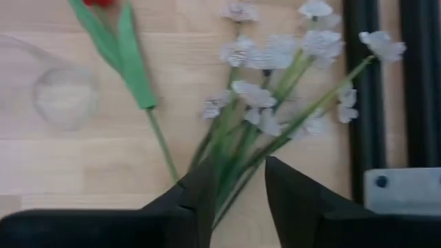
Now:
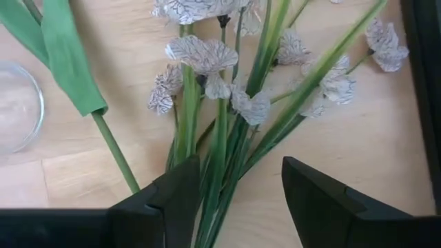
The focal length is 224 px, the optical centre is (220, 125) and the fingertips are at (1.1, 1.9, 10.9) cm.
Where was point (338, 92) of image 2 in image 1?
[313, 127]
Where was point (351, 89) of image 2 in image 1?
[320, 126]
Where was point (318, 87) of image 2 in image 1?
[302, 121]
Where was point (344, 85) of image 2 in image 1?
[317, 123]
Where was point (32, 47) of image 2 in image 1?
[111, 58]
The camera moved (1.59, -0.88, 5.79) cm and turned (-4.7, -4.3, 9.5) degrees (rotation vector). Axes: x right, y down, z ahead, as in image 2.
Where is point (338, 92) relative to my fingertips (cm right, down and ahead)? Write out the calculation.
Same point in image 1: (313, 127)
Lens distortion: too large to triangulate
Depth by eye ≈ 12.3 cm
Right of the camera = (x - centre x) × depth / focal length = (338 - 220) × 12.3 / 224 = 6.5 cm
Down from the camera = (y - centre y) × depth / focal length = (92 - 125) × 12.3 / 224 = -1.8 cm
Offset = (right, down, depth) - fingertips = (6.5, -1.8, 12.3) - (1.1, 1.9, 10.9) = (5.4, -3.7, 1.4) cm
Between the fingers? no
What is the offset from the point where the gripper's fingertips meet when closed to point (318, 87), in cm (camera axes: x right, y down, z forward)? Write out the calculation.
Same point in image 1: (302, 121)
Lens distortion: small
With the camera's turn undone = (302, 121) rotated by (4.7, 4.3, -9.5) degrees = (319, 87)
Shift in x = 319 - 318 = 1 px, too small to triangulate
Depth by eye ≈ 12.7 cm
Right of the camera = (x - centre x) × depth / focal length = (318 - 220) × 12.7 / 224 = 5.6 cm
Down from the camera = (y - centre y) × depth / focal length = (87 - 125) × 12.7 / 224 = -2.2 cm
Offset = (right, down, depth) - fingertips = (5.6, -2.2, 12.7) - (1.1, 1.9, 10.9) = (4.5, -4.1, 1.8) cm
Between the fingers? no
